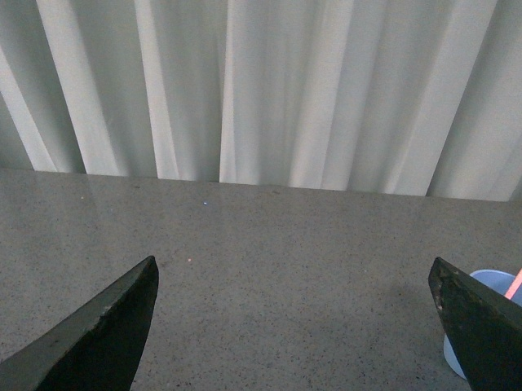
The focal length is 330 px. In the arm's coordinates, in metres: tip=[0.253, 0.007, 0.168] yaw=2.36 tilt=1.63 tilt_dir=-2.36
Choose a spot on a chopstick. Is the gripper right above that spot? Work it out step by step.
Chopstick: at (514, 285)
Spot straight below the gripper: below the image
Gap right in the image: about 0.229 m
Gap up in the image: about 0.147 m
Image right, in the arm's axes = (cos(yaw), sin(yaw)) = (cos(2.36), sin(2.36)) = (-0.710, 0.704)
Image up, in the arm's axes = (-sin(yaw), cos(yaw)) = (-0.704, -0.710)
Move = gap right * image right + gap up * image up = 0.229 * (-0.710, 0.704) + 0.147 * (-0.704, -0.710) = (-0.266, 0.057) m
New position = tip + move = (0.253, 0.007) + (-0.266, 0.057) = (-0.013, 0.064) m
Length of the move = sqrt((-0.266)^2 + 0.057^2) = 0.272 m
Lined up (within 0.02 m)? 0.272 >= 0.02, so no
